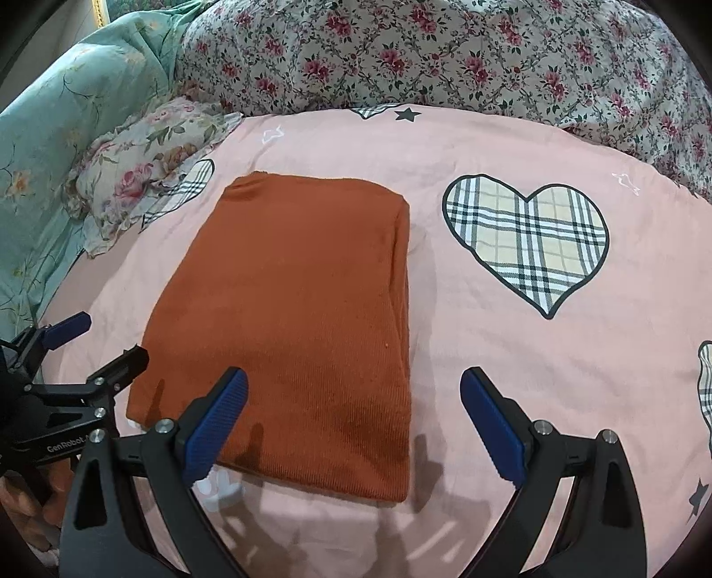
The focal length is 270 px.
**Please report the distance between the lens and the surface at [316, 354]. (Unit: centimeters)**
I'd say 17 centimeters.

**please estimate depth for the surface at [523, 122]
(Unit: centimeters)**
Somewhere near 33 centimeters.

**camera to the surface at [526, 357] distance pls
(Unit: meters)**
It's 0.17 meters away.

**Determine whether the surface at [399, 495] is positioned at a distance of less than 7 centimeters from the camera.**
no

